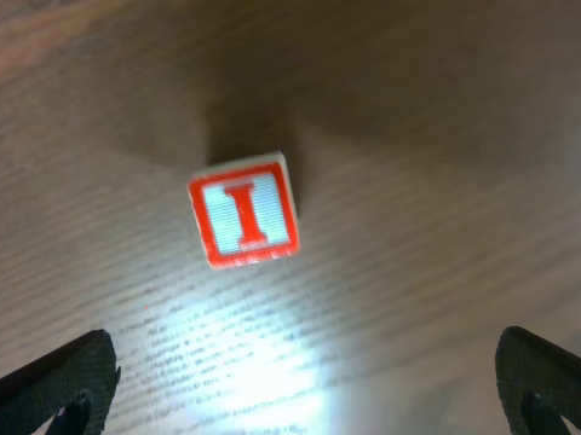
Width-wise, the red-edged block comes in at 2.9 centimeters.
The distance between the lens and the red-edged block is 11.6 centimeters.
